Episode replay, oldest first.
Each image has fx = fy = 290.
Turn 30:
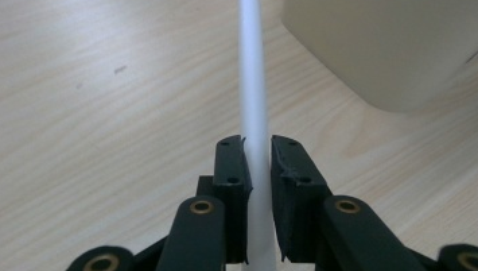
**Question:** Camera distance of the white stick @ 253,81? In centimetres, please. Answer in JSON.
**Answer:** {"value_cm": 12.1}

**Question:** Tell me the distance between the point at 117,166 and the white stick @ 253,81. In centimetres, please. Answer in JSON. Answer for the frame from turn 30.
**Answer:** {"value_cm": 11.1}

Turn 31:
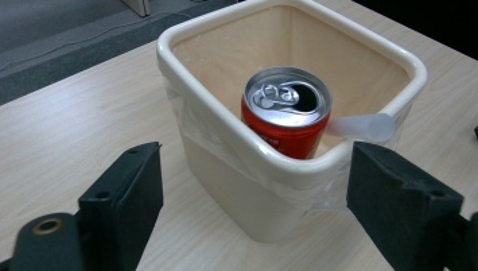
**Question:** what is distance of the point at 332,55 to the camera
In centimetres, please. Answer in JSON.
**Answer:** {"value_cm": 27.3}

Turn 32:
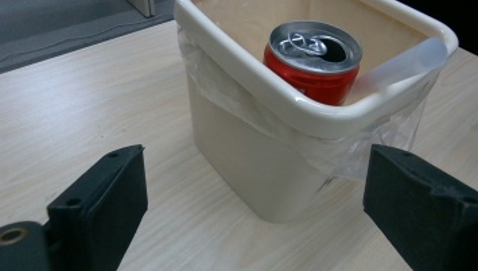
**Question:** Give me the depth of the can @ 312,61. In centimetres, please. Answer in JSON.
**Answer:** {"value_cm": 16.1}

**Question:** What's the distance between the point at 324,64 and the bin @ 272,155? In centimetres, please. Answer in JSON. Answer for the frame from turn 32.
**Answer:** {"value_cm": 6.7}

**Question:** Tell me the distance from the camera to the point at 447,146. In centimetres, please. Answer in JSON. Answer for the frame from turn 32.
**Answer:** {"value_cm": 34.4}

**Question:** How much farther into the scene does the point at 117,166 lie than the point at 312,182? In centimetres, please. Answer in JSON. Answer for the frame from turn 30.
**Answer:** {"value_cm": 10.4}

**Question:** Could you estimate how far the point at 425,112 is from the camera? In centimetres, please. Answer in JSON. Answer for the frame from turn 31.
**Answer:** {"value_cm": 39.6}

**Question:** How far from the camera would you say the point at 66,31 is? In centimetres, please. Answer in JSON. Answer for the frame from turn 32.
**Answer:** {"value_cm": 149.8}

